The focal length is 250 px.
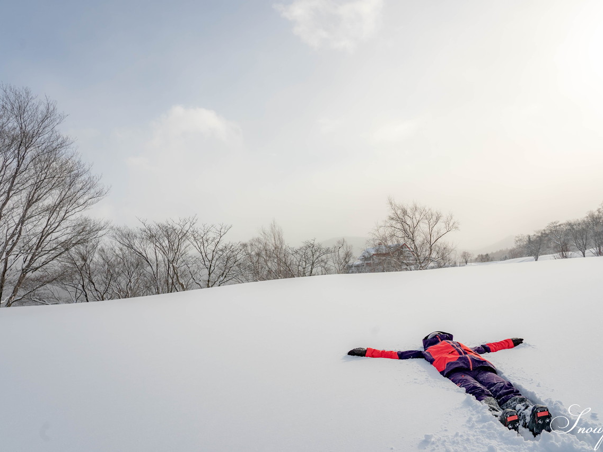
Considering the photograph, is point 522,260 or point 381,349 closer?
point 381,349

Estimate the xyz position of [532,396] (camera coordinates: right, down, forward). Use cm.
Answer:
(139, 102, 146)

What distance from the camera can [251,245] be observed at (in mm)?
16475

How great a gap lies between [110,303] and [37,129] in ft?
20.9

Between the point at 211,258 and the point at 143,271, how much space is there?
424cm

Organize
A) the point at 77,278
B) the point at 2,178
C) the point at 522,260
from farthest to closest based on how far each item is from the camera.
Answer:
the point at 522,260, the point at 77,278, the point at 2,178

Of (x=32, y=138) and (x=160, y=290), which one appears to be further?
(x=160, y=290)

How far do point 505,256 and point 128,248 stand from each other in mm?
53004

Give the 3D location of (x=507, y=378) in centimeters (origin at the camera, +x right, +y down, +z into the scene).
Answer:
(143, 106, 169)

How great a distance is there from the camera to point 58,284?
11.6 meters

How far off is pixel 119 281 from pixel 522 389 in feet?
61.4

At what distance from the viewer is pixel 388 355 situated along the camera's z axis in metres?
2.12

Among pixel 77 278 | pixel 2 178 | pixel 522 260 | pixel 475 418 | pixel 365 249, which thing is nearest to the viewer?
pixel 475 418

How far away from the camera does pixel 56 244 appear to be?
840 centimetres

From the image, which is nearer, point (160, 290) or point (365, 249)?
point (160, 290)

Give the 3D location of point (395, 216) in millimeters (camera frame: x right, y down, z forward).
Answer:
(6253, -569, 16454)

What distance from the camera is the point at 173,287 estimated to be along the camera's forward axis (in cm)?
1464

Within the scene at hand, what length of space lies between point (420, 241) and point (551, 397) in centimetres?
1627

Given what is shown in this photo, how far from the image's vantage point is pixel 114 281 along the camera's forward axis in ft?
50.5

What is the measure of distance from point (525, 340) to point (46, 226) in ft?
38.2

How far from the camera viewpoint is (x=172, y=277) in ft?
47.4

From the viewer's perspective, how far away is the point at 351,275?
710 cm

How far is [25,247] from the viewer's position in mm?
8033
